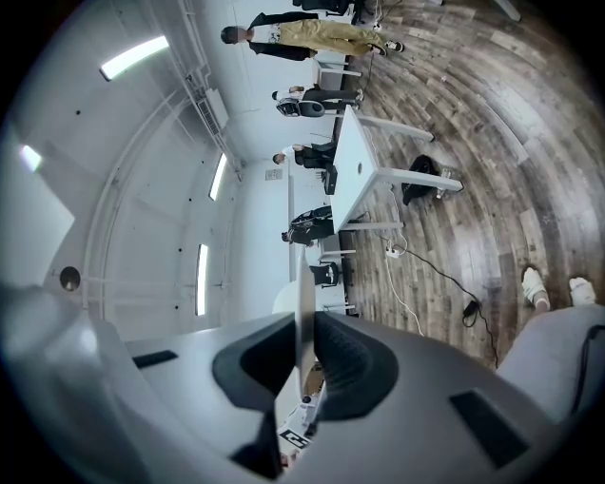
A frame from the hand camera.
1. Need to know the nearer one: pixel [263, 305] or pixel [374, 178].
Pixel [374, 178]
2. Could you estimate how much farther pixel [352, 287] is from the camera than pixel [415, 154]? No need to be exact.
207 cm
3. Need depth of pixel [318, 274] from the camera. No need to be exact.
331 cm
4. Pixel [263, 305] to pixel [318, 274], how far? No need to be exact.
154 cm
